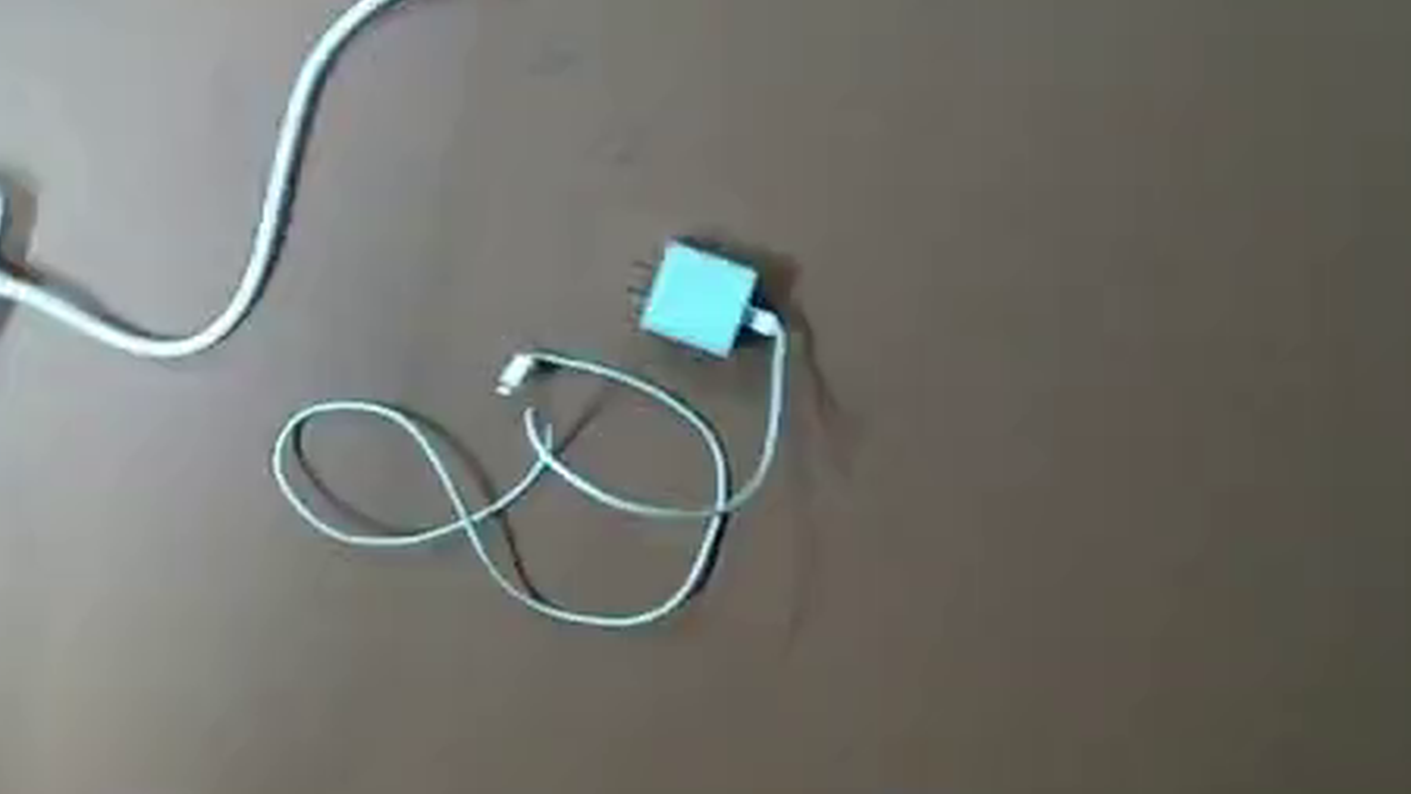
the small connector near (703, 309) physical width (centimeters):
5
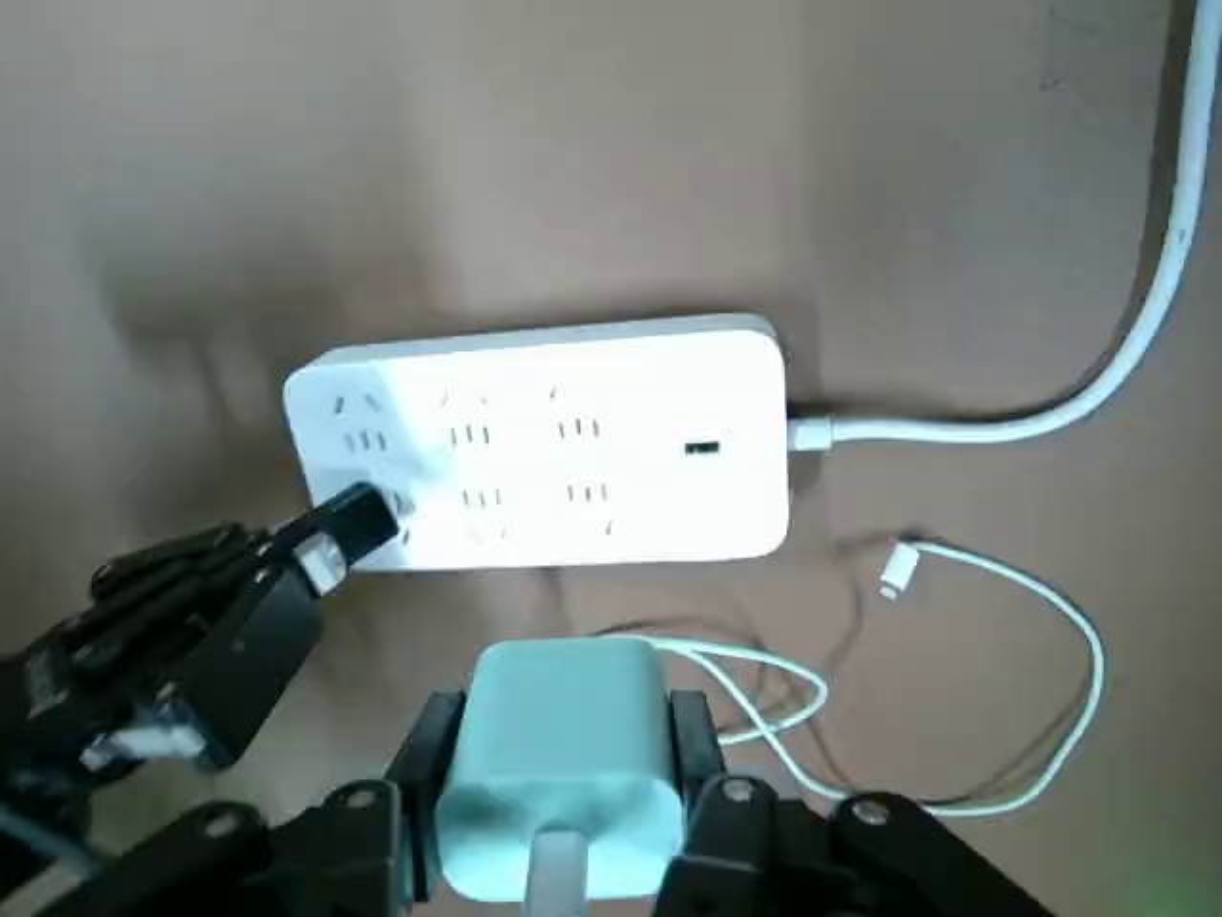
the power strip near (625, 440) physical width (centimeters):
9
